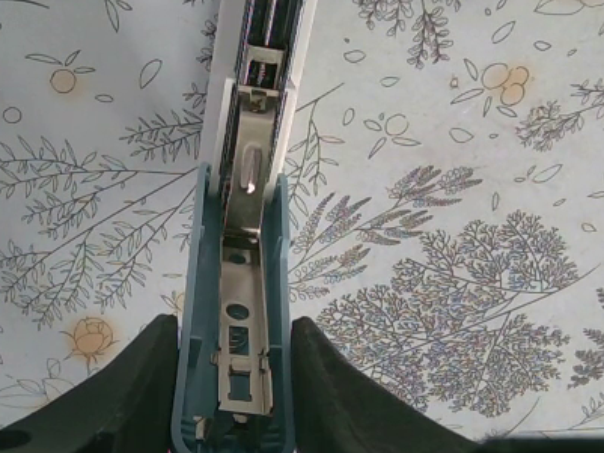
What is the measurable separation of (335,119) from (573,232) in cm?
10.8

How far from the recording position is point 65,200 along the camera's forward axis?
0.212 meters

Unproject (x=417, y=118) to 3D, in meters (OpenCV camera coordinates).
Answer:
(0.041, -0.038, 0.214)

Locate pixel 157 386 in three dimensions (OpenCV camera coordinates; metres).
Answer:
(-0.024, 0.026, 0.094)

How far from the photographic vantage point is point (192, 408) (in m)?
0.124

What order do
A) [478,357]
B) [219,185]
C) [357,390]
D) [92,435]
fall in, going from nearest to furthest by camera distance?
[92,435] → [357,390] → [219,185] → [478,357]

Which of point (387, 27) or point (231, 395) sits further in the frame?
point (387, 27)

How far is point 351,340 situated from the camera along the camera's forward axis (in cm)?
25.4

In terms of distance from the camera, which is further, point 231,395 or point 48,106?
point 48,106

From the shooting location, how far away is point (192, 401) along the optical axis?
12.5 centimetres

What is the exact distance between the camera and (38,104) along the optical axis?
0.641 feet

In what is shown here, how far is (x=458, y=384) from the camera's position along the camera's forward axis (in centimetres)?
27.2

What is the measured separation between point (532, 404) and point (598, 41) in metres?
0.163

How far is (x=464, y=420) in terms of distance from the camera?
0.282 m

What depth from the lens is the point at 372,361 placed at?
0.261 metres

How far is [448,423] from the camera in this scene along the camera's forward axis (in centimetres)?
28.2

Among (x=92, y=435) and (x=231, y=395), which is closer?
(x=92, y=435)

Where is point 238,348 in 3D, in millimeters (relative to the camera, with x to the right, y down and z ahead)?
(-15, 30, 141)

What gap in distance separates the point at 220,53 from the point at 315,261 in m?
0.091

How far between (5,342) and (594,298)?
0.822 ft

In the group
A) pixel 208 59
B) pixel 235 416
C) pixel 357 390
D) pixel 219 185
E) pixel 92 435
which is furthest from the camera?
pixel 208 59

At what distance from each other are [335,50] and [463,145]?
0.195 feet

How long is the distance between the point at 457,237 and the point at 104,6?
0.154 meters
